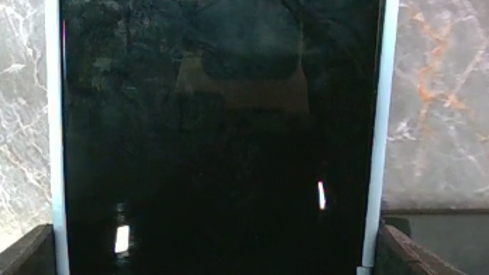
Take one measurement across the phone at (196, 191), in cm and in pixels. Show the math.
Real size ≈ 7.3 cm
Endpoints: (52, 191), (379, 191)
Size in the image = 379 − 52 = 327 px
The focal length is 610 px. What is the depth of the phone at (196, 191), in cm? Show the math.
Distance = focal length × real size / size in the image = 610 × 7.3 / 327 = 13.6 cm
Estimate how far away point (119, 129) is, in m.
0.132
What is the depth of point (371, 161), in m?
0.135
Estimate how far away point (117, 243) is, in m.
0.137
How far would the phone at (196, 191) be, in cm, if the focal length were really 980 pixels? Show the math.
Distance = focal length × real size / size in the image = 980 × 7.3 / 327 = 21.9 cm
